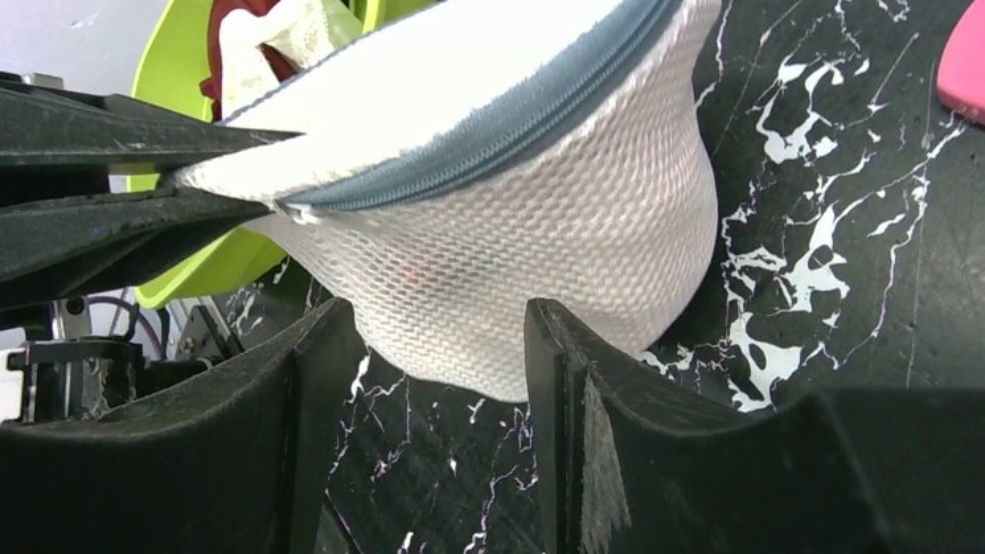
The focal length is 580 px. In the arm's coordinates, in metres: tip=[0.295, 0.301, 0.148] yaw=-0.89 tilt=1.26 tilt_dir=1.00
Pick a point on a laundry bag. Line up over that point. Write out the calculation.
Laundry bag: at (489, 183)
Spot straight below the gripper: (500, 317)
Offset right in the picture ≈ 0.030 m
Offset up in the picture ≈ 0.024 m
Picture right, in the arm's axes = (cos(yaw), sin(yaw)) = (cos(-0.89), sin(-0.89)) = (0.629, -0.777)
Picture up, in the arm's axes = (-sin(yaw), cos(yaw)) = (0.777, 0.629)
Move = offset right * picture right + offset up * picture up = 0.030 * (0.629, -0.777) + 0.024 * (0.777, 0.629) = (0.038, -0.008) m
Target = tip + move = (0.295, 0.301) + (0.038, -0.008) = (0.333, 0.293) m
Length of the move = sqrt(0.038^2 + (-0.008)^2) = 0.039 m
Lined up before the move (within 0.02 m)? 0.039 >= 0.02, so no
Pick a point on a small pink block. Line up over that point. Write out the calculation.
Small pink block: at (984, 65)
Spot straight below the gripper: (500, 317)
Offset right in the picture ≈ 0.117 m
Offset up in the picture ≈ 0.070 m
Picture right, in the arm's axes = (cos(yaw), sin(yaw)) = (cos(-0.89), sin(-0.89)) = (0.629, -0.777)
Picture up, in the arm's axes = (-sin(yaw), cos(yaw)) = (0.777, 0.629)
Move = offset right * picture right + offset up * picture up = 0.117 * (0.629, -0.777) + 0.070 * (0.777, 0.629) = (0.128, -0.047) m
Target = tip + move = (0.295, 0.301) + (0.128, -0.047) = (0.423, 0.254) m
Length of the move = sqrt(0.128^2 + (-0.047)^2) = 0.136 m
Lined up before the move (within 0.02 m)? 0.136 >= 0.02, so no
